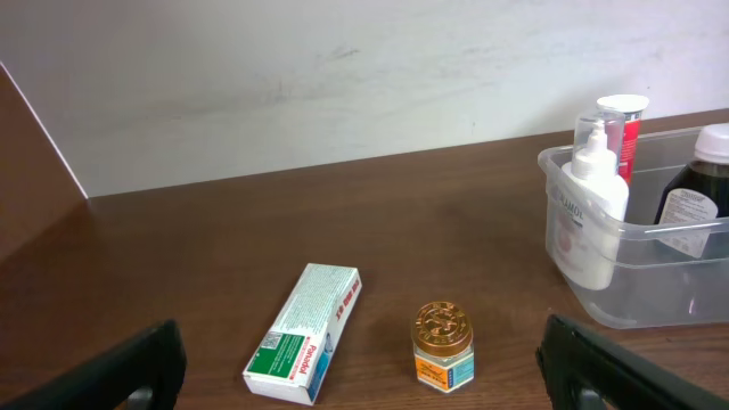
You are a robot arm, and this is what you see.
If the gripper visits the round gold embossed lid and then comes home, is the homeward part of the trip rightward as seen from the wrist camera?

no

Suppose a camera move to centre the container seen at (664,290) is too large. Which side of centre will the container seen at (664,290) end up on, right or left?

left

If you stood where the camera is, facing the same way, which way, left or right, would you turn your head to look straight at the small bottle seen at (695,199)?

right

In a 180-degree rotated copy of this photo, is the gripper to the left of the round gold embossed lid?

no

